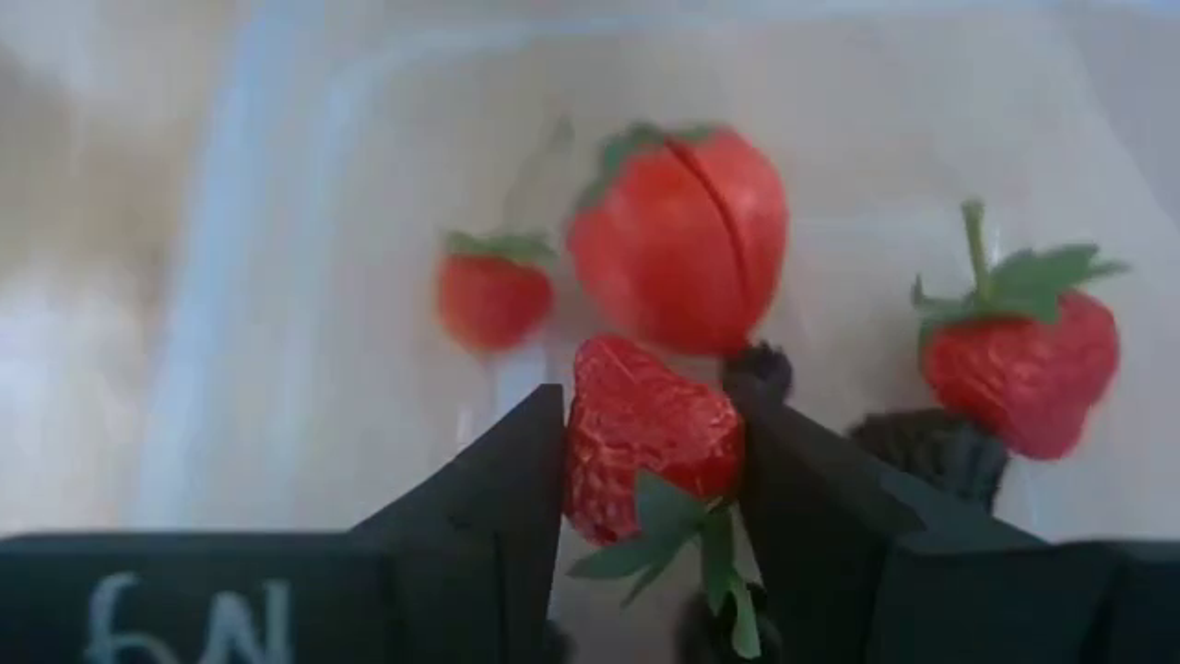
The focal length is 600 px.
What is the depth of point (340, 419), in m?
0.140
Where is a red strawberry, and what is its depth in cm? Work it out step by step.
Position in the image: (653, 421)
Opposite edges: (570, 438), (741, 446)
Apparent span = sqrt((741 - 570)^2 + (446 - 438)^2) = 171 px
True span ≈ 2.7 cm
Depth = focal length * true span / apparent span = 600 * 2.7 / 171 = 9.5 cm
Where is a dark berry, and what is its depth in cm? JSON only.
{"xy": [928, 441], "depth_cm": 11.3}
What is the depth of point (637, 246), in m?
0.120
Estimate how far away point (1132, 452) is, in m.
0.124
